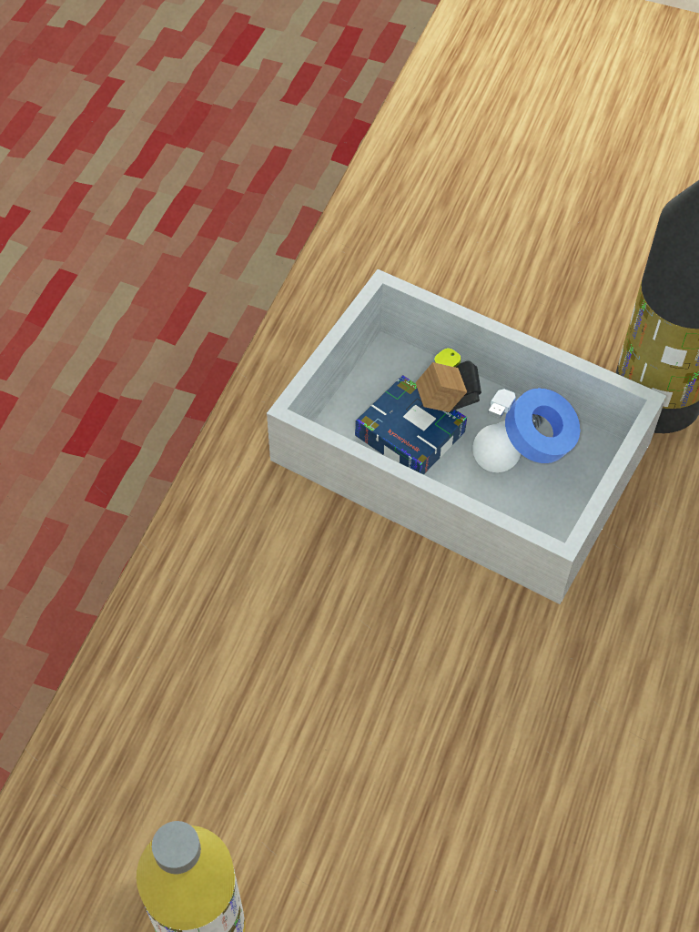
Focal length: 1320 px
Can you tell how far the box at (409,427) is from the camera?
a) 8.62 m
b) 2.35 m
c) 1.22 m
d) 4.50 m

c) 1.22 m

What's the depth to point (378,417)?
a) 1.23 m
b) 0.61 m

a) 1.23 m

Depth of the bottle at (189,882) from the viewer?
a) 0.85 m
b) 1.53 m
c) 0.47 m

a) 0.85 m

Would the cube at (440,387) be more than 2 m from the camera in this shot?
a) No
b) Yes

a) No

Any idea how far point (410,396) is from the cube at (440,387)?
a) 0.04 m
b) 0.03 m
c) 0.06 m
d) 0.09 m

c) 0.06 m

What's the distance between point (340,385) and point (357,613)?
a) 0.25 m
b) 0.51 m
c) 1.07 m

a) 0.25 m

